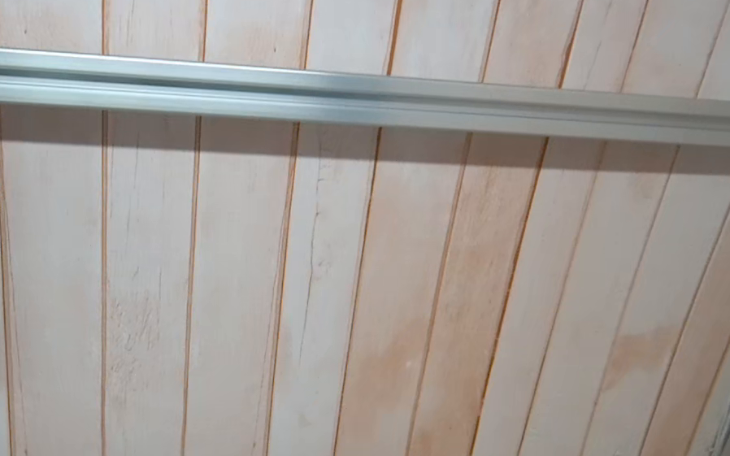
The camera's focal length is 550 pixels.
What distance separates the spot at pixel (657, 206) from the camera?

It's 53.9 centimeters away.

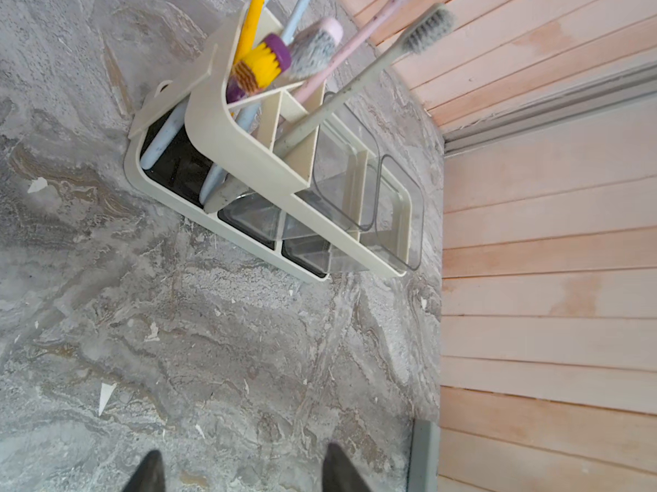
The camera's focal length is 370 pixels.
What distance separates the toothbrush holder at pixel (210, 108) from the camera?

It's 17.5 centimeters away.

